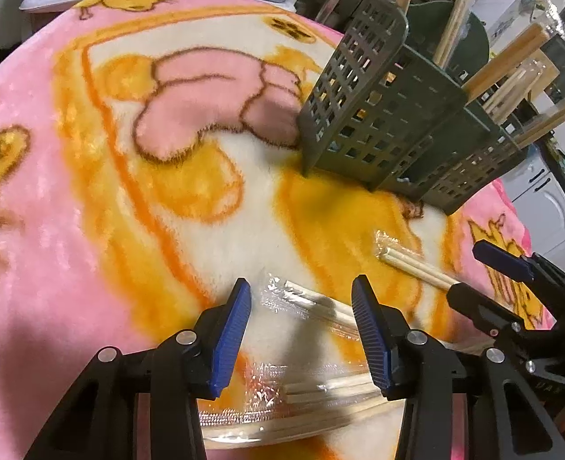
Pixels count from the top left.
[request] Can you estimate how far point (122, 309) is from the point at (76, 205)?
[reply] Around 57 mm
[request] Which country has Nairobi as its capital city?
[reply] Nairobi is the capital of Kenya.
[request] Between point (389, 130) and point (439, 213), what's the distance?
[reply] Around 127 mm
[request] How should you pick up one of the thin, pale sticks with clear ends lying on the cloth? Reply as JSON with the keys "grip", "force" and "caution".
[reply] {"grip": "close the fingers across the middle of the stick", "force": "light", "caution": "avoid bunching up the cloth underneath or crushing the clear end"}
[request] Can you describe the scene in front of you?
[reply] I see a surface covered with a colourful patterned cloth in pink, orange, yellow and white. Several thin, pale sticks with clear ends lie on it near my dark gripper fingers. A dark green basket with holes in its sides stands at the top right, with more long, pale items in it.
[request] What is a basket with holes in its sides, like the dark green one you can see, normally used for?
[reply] It is normally used for holding and organising small items.
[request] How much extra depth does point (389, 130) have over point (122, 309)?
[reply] Around 58 mm
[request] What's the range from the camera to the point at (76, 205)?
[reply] Around 106 mm
